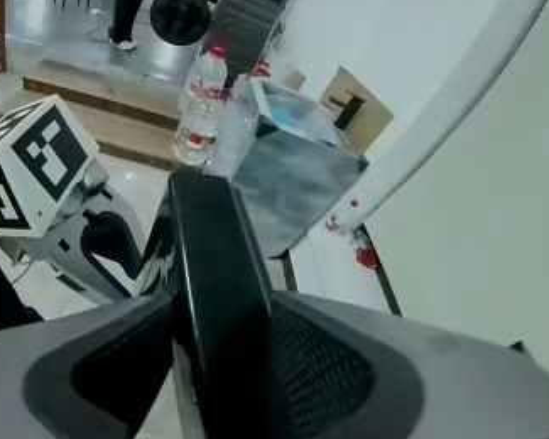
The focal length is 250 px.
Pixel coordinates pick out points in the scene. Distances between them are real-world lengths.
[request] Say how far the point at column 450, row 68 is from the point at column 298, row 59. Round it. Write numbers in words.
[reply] One hundred forty centimetres
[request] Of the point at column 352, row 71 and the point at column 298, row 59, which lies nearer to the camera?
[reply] The point at column 352, row 71
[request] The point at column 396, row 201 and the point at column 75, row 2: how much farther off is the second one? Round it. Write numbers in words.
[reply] Fifty-six centimetres
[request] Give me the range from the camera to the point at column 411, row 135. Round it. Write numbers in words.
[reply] Ninety-seven centimetres
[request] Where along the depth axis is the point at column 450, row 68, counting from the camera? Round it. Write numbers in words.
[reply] Seventy-seven centimetres
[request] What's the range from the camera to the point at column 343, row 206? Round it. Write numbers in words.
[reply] One hundred twenty-three centimetres
